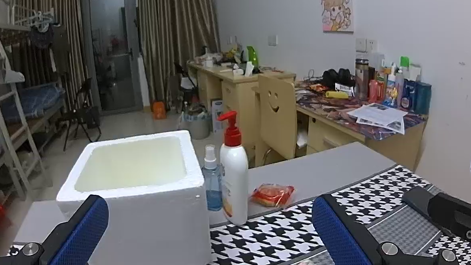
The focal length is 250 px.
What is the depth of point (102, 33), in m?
3.441
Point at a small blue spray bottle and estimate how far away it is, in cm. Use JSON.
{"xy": [212, 182], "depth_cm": 44.1}
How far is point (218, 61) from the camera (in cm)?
293.2
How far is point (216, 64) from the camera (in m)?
2.897
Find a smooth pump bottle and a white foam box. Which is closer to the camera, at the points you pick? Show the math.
Smooth pump bottle: pixel (234, 178), depth ≈ 38.1 cm
White foam box: pixel (135, 198), depth ≈ 24.9 cm
Depths: 24.9 < 38.1
Closer to the camera: white foam box
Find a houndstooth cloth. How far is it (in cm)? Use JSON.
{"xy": [268, 242], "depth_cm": 36.3}
